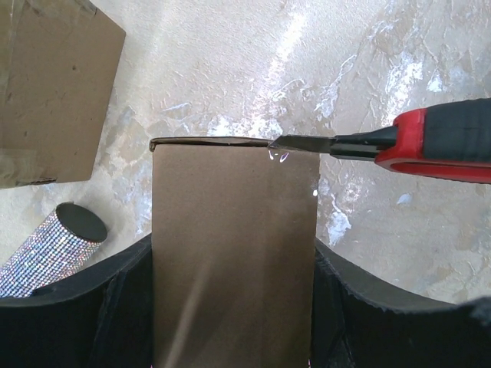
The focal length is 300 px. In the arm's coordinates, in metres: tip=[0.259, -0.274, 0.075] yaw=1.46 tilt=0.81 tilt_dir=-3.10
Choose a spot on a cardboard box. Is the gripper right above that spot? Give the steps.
Cardboard box: at (234, 216)
Where the gripper would land: (233, 235)
Gap right in the picture ~ 0.007 m
Gap up in the picture ~ 0.016 m
Picture right, in the arm's axes = (cos(yaw), sin(yaw)) = (cos(1.46), sin(1.46)) = (0.111, 0.994)
Picture up, in the arm's axes = (-sin(yaw), cos(yaw)) = (-0.994, 0.111)
Move = gap right * picture right + gap up * picture up = 0.007 * (0.111, 0.994) + 0.016 * (-0.994, 0.111) = (-0.015, 0.009) m
Target = tip + move = (0.259, -0.274) + (-0.015, 0.009) = (0.244, -0.265) m
Length of the move = sqrt((-0.015)**2 + 0.009**2) = 0.017 m
Lined up (within 0.02 m)? 0.017 < 0.02, so yes
